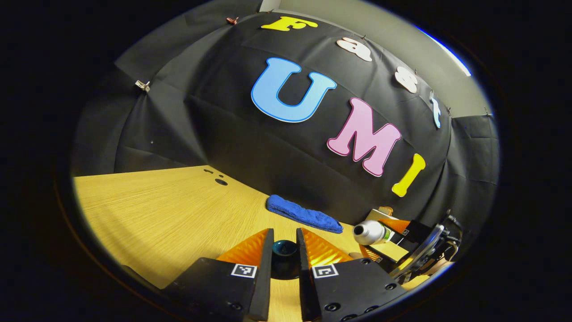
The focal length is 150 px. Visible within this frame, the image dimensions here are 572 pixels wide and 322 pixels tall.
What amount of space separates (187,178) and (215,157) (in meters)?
0.25

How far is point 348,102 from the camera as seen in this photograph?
1.947 feet

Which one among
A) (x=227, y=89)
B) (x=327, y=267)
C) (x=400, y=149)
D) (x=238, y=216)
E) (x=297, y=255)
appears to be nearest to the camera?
(x=327, y=267)

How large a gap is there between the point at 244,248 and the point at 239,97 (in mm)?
616

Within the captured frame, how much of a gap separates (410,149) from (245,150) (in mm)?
951

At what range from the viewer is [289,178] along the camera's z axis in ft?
2.10

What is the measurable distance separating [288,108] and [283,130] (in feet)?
0.37

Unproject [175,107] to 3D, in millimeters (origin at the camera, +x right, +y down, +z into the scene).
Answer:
(-518, -295, 456)

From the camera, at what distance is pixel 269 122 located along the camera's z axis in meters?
0.57

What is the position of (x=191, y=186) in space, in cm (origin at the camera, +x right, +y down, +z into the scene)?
(-28.5, 7.3, 34.6)

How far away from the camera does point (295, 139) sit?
60.0 centimetres

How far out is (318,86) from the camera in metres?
0.56

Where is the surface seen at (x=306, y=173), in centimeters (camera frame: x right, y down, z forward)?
(7.8, 4.9, 63.9)

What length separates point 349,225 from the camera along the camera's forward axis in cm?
71.4

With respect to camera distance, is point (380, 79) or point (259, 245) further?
point (380, 79)

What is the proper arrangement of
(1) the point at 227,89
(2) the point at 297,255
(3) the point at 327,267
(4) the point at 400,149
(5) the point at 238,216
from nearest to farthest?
(3) the point at 327,267, (2) the point at 297,255, (5) the point at 238,216, (1) the point at 227,89, (4) the point at 400,149

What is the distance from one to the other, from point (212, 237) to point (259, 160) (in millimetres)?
451

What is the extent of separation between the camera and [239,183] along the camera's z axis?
63.8 cm

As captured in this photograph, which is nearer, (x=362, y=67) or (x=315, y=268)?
(x=315, y=268)

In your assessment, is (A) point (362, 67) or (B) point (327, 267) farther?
(A) point (362, 67)

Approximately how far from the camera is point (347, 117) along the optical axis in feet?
1.99

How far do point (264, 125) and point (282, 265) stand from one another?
0.56 m

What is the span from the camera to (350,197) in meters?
0.69
